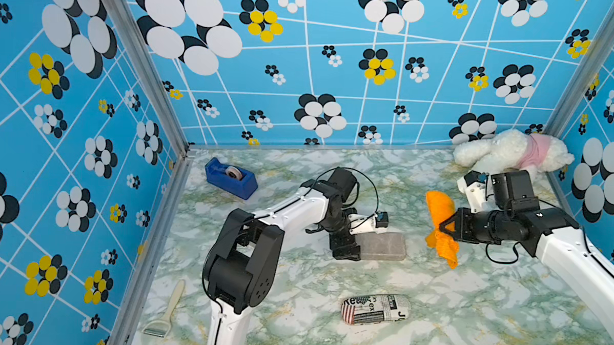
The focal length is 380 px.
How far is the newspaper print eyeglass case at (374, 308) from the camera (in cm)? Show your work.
Edge pixels: (341, 311), (408, 304)
Real span ≈ 15.5 cm
Span in pixels = √((408 − 341)² + (311 − 304)²) = 67 px
Distance from the camera = focal length × real span ÷ span in pixels = 380 × 15.5 ÷ 67 = 87.9 cm
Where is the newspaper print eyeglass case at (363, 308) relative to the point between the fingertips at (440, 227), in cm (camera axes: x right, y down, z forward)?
-17.2, 18.8, 1.8
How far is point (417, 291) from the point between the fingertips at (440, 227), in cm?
18.9
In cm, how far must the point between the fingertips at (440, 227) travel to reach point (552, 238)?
29.8
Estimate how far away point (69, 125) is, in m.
0.77
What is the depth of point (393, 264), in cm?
96.8
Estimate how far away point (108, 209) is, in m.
0.90
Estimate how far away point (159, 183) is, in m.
1.15
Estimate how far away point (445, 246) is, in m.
0.82
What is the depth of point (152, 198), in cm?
111.7
